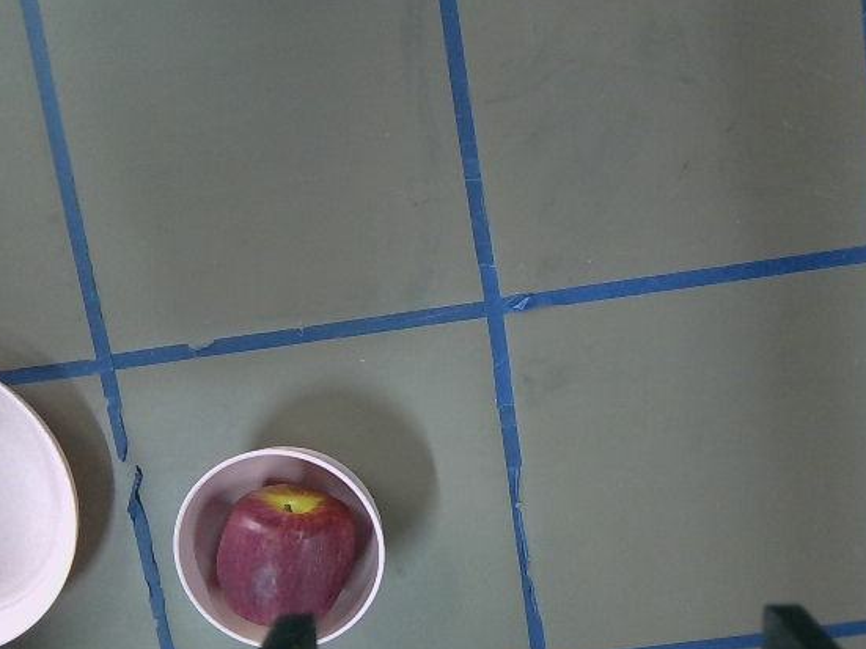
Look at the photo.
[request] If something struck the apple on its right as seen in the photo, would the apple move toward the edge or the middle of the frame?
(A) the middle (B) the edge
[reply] B
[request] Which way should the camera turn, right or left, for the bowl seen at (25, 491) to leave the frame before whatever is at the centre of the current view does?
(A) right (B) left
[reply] A
